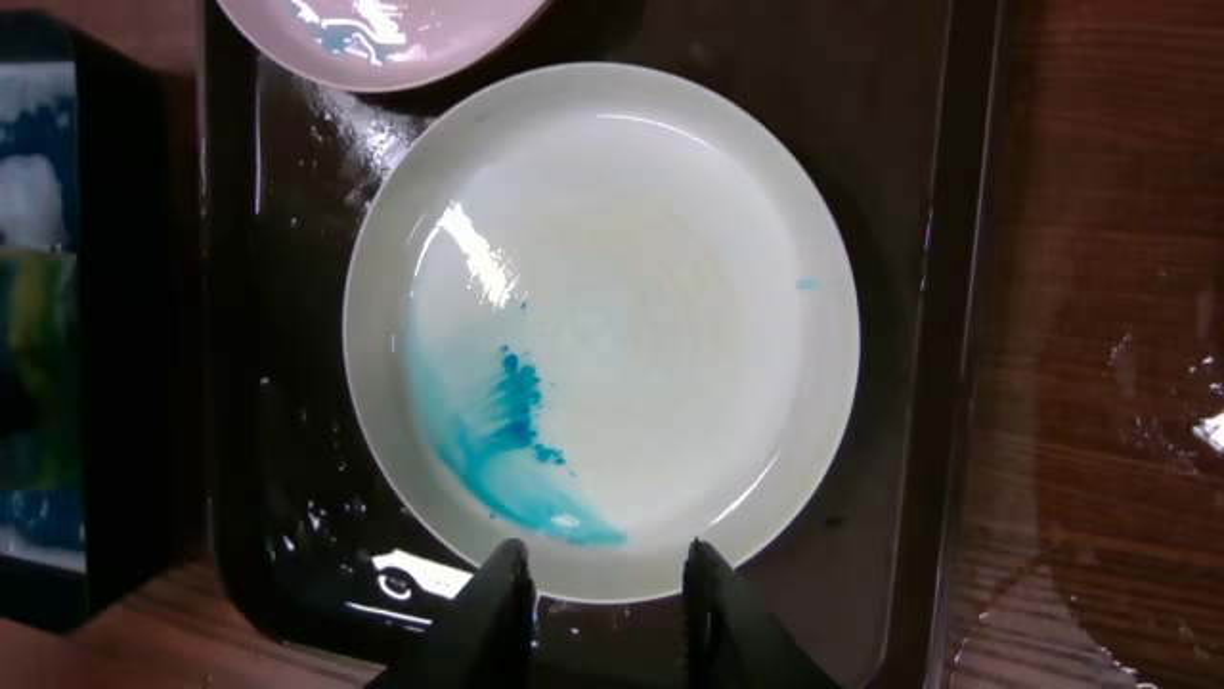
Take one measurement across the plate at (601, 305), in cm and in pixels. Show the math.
True span ≈ 19.1 cm
Edge pixels: (361, 228), (842, 433)
Span in pixels = sqrt((842 - 361)^2 + (433 - 228)^2) = 523 px
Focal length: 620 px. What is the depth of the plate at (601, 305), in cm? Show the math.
Distance from the camera = focal length * true span / span in pixels = 620 * 19.1 / 523 = 22.6 cm
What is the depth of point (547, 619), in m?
0.247
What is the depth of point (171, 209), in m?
0.286
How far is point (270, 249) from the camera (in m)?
0.272
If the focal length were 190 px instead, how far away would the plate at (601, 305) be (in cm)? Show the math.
Distance from the camera = focal length * true span / span in pixels = 190 * 19.1 / 523 = 6.9 cm
